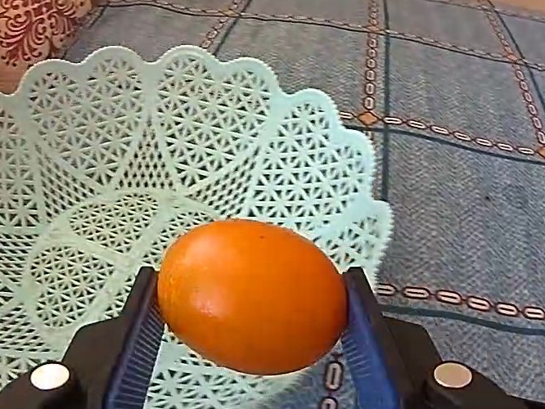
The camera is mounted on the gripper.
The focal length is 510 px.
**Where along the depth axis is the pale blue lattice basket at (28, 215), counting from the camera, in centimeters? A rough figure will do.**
about 24 cm

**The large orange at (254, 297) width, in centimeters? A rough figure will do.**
about 4 cm

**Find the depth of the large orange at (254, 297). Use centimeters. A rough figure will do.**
about 10 cm

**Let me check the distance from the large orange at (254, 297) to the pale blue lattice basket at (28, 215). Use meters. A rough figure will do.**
about 0.18 m

